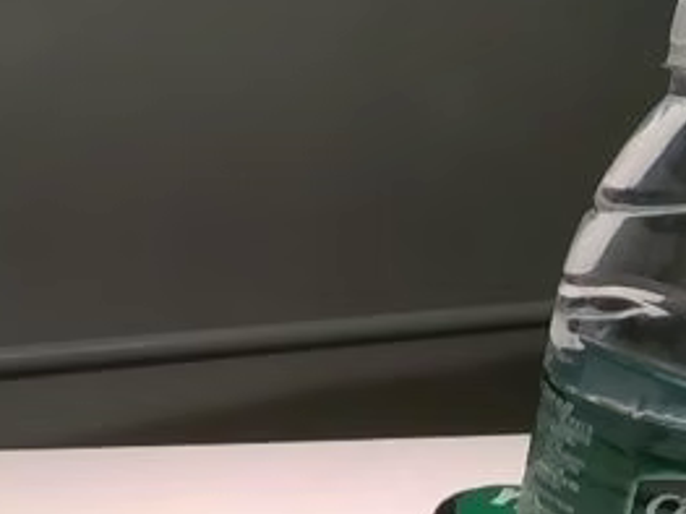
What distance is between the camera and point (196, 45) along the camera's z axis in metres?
0.927

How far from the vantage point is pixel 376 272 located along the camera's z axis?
43.00 inches

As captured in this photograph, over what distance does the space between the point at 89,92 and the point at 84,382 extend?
28.1cm

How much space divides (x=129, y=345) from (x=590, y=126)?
616mm

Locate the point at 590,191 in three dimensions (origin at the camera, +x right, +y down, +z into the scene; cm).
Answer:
(26.8, -7.0, 119.3)

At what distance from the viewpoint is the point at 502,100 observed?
1105 mm

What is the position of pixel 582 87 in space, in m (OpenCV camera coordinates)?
(0.248, -0.178, 1.150)

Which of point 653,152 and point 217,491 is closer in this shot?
point 653,152

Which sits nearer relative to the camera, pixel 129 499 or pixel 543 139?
pixel 129 499

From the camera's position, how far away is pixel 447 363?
3.840 ft

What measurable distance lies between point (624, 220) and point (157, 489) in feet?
0.895

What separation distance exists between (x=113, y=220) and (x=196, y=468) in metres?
0.482

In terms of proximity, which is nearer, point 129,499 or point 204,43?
point 129,499

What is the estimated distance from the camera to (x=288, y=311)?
105.3 centimetres

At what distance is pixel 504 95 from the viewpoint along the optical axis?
1.105m

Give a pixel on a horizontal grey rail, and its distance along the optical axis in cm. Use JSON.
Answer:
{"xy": [136, 356], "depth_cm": 77.9}

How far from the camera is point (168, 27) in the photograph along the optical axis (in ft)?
2.985

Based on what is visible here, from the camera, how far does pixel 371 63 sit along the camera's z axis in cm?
101.9
